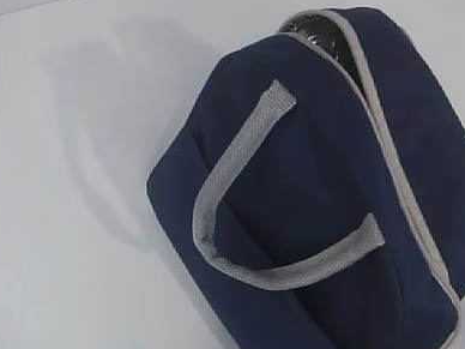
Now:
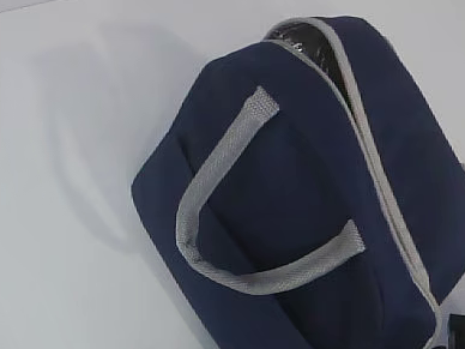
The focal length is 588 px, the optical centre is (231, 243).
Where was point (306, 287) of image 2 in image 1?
[324, 282]
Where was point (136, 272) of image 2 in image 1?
[152, 269]
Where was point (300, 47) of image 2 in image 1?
[314, 39]
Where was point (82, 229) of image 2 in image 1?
[98, 227]
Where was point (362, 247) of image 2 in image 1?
[382, 241]
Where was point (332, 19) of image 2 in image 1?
[347, 11]
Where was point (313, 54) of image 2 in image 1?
[328, 46]
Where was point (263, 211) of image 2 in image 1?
[279, 206]
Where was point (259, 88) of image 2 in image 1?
[275, 81]
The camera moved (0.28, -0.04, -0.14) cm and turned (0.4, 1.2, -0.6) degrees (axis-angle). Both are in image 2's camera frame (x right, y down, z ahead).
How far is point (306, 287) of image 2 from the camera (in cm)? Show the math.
Same point in image 1: (324, 282)
Lens distortion: small
Corrected for the turn = (324, 282) rotated by (-0.4, -1.2, 0.6) degrees = (311, 287)
Disparity in x = 311 - 306 = 5 px, too small to triangulate
Estimated depth ≈ 39.3 cm
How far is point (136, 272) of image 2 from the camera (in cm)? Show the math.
Same point in image 1: (152, 269)
Lens distortion: small
Corrected for the turn = (152, 269) rotated by (-0.4, -1.2, 0.6) degrees = (139, 272)
Disparity in x = 139 - 136 = 3 px, too small to triangulate
Estimated depth ≈ 51.8 cm
